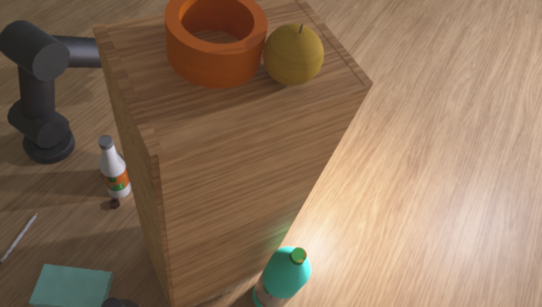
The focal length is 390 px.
the box @ <71, 287> z distance from camera = 88.1 centimeters
closer to camera (the bottle @ <113, 168> vs point <352, 249>) = the bottle @ <113, 168>
measured depth of point <418, 142> = 136.1 centimeters
point <352, 249> distance from the bottle @ <113, 168> = 66.9 centimeters
foreground pick, point <229, 114> vs point <221, 280> = point <229, 114>
